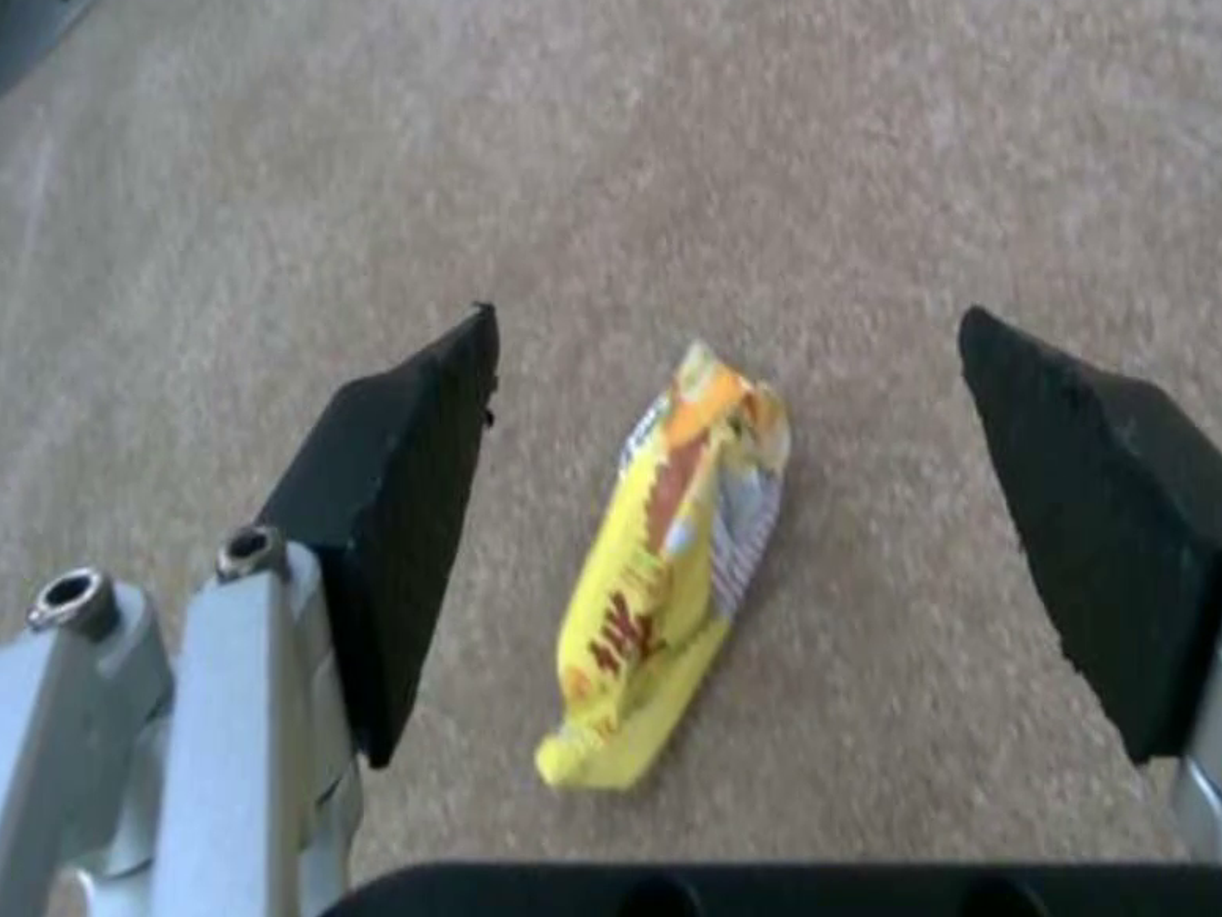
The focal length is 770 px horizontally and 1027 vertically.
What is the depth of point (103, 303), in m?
0.501
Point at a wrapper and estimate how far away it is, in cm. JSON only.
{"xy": [677, 555], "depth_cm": 20.8}
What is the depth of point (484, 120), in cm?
38.6
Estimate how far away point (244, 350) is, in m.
0.407
